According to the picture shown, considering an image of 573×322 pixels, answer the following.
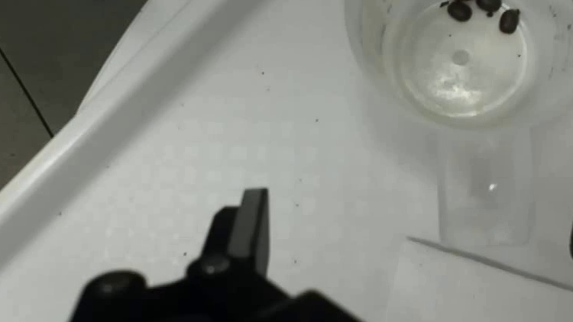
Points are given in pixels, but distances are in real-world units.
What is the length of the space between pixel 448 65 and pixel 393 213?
2.91 inches

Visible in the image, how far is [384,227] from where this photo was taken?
267 mm

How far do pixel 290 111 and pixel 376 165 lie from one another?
0.051m

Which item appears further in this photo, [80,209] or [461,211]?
[80,209]

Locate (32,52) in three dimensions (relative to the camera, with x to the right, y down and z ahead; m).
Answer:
(-0.565, -0.243, 1.271)

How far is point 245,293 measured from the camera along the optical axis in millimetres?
109

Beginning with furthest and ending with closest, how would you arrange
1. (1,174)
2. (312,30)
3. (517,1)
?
(1,174) > (312,30) > (517,1)

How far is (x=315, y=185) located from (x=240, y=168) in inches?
1.59

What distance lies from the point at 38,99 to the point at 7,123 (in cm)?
9.0

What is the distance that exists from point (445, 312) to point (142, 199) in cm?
16.3

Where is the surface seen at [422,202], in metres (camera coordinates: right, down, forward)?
(0.065, 0.020, 0.264)

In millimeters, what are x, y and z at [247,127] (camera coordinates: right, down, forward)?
(-20, -17, 286)

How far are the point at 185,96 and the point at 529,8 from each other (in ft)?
0.562

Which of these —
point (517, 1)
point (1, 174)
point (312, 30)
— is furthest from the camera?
point (1, 174)

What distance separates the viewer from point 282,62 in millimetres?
283

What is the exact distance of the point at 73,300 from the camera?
0.309m

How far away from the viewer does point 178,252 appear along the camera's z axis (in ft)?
0.965

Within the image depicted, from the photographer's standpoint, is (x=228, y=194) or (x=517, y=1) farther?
(x=228, y=194)

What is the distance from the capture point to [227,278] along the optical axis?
11.3 centimetres

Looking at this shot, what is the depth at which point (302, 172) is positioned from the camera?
278 mm

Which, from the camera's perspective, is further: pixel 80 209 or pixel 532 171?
pixel 80 209

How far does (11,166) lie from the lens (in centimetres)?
126.2

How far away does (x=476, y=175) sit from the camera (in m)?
0.255
